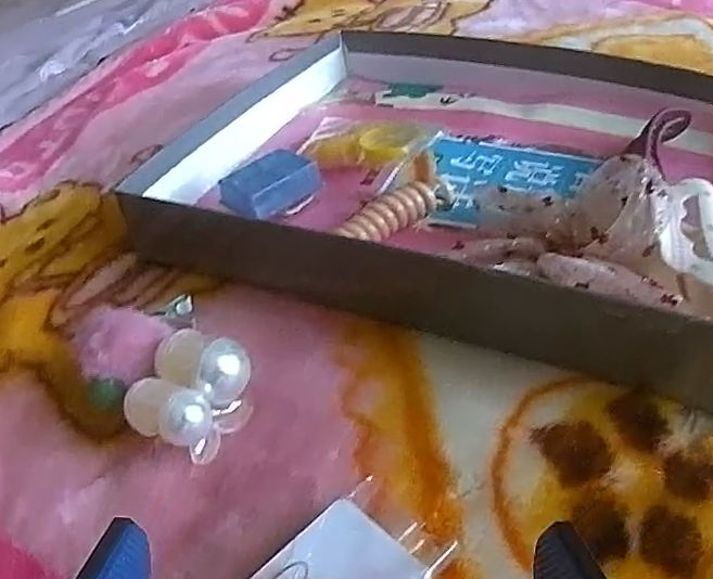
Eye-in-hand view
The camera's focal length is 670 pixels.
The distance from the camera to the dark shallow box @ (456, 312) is 9.5 in.
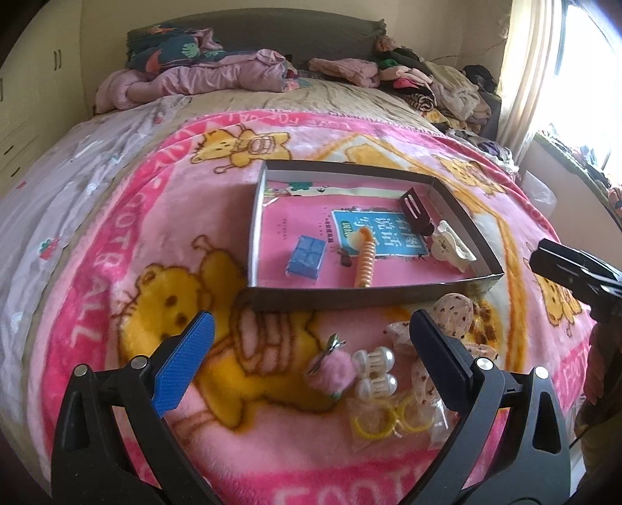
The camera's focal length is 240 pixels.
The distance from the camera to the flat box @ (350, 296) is 8.1 in.
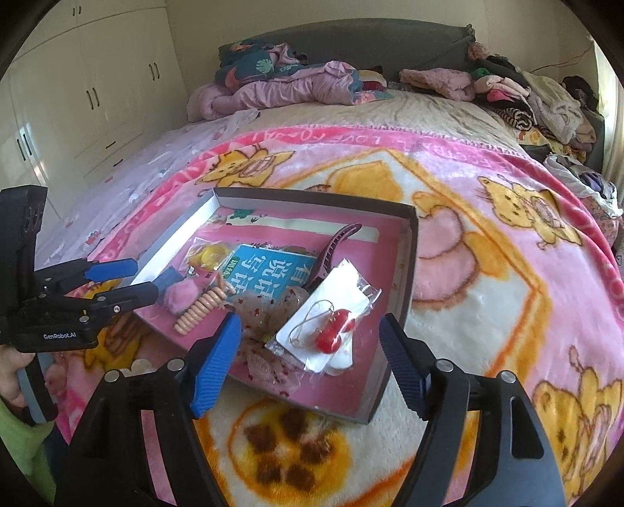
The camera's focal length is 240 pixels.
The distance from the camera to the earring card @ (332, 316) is 6.2 in.
